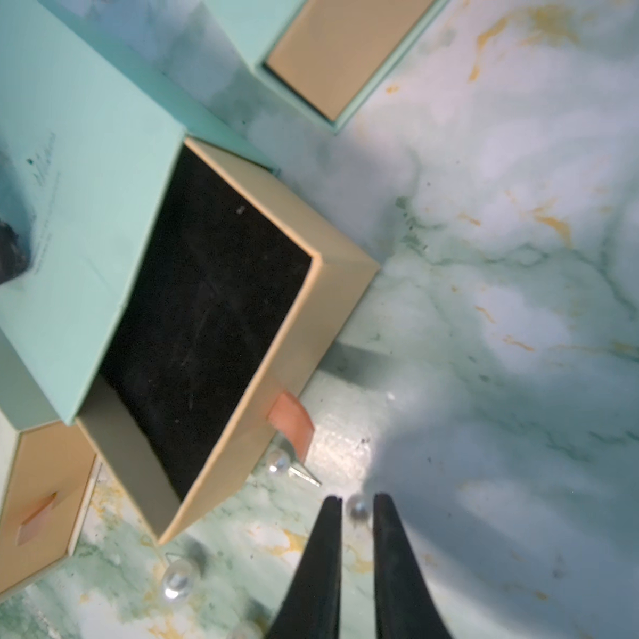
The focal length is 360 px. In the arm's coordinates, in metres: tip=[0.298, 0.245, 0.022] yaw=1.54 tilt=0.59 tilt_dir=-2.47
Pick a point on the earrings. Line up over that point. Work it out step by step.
Earrings: at (277, 464)
Where the gripper would land: (361, 498)
Offset right in the image ~ -0.027 m
Offset up in the image ~ 0.006 m
Image right, in the arm's axes = (cos(yaw), sin(yaw)) = (cos(1.54), sin(1.54)) = (0.031, 1.000)
Image up, in the arm's axes = (-sin(yaw), cos(yaw)) = (-1.000, 0.031)
Move = offset right * image right + offset up * image up = -0.027 * (0.031, 1.000) + 0.006 * (-1.000, 0.031) = (-0.007, -0.027) m
Target = tip + move = (0.298, 0.245) + (-0.007, -0.027) = (0.291, 0.218) m
Distance to move = sqrt((-0.007)**2 + (-0.027)**2) = 0.028 m
Lined up before the move (within 0.02 m)? 0.028 >= 0.02, so no
